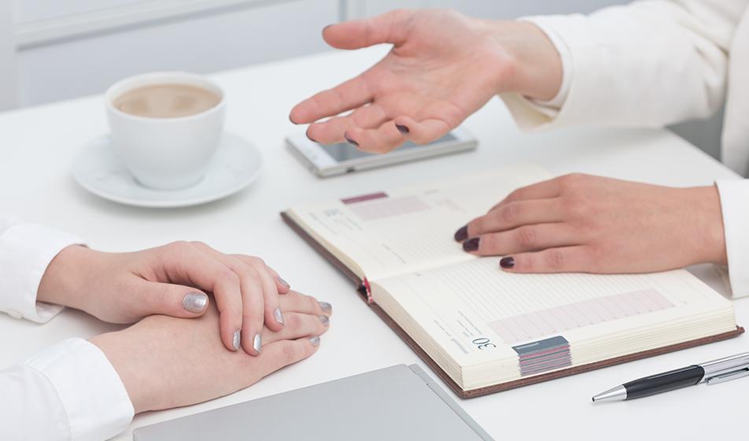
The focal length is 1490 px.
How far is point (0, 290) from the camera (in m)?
0.961
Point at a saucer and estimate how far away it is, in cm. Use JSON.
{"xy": [134, 194], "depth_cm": 109.0}
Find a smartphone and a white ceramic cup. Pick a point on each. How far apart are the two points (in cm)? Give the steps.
Smartphone: at (365, 160), depth ~ 115.7 cm
White ceramic cup: at (165, 136), depth ~ 106.6 cm
Offset across the image ~ 14.3 cm
Depth offset = 115.7 - 106.6 = 9.1 cm
Distance = sqrt(offset across the image**2 + depth offset**2) = sqrt(14.3**2 + 9.1**2) = 16.9 cm
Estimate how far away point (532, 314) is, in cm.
95.1
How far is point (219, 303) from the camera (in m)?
0.922
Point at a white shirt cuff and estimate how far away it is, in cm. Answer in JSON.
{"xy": [539, 107], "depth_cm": 118.4}
